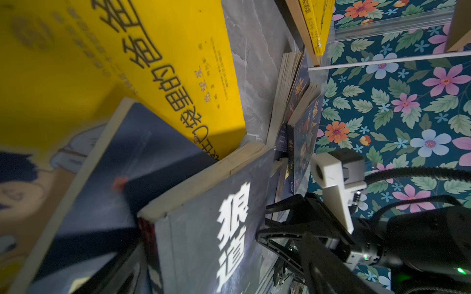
**Question:** If the robot picked up the yellow cover at 318,9, would it need to carry it left or right to reach the navy book at 144,148?
**Answer:** Left

**Question:** The navy book at 144,148 stays where it is. Does the yellow cover at 318,9 need to move up or down in the image to get there?
**Answer:** Down

**Question:** Thinking about the navy book at 144,148, would the yellow cover at 318,9 need to go farther away from the camera or closer to the camera to end up in the same spot?
**Answer:** Closer

